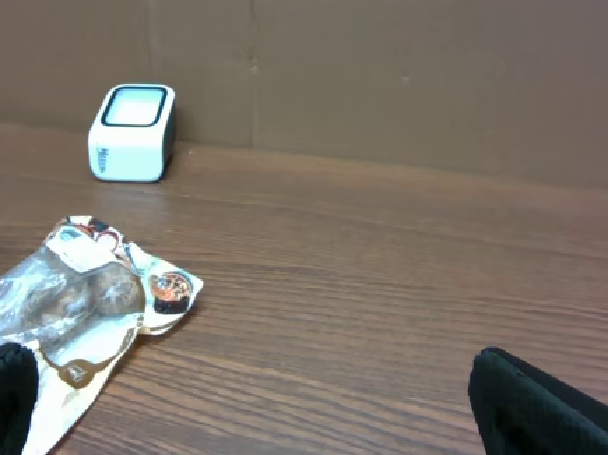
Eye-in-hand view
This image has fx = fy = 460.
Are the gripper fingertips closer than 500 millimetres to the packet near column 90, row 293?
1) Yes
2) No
1)
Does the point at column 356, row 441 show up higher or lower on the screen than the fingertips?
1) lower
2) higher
1)
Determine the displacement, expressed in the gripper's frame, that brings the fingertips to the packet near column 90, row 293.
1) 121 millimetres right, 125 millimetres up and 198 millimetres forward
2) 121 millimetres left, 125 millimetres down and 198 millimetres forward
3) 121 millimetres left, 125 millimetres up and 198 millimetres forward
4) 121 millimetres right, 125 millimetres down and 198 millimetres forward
2)
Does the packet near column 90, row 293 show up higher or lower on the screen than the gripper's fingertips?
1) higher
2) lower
1)
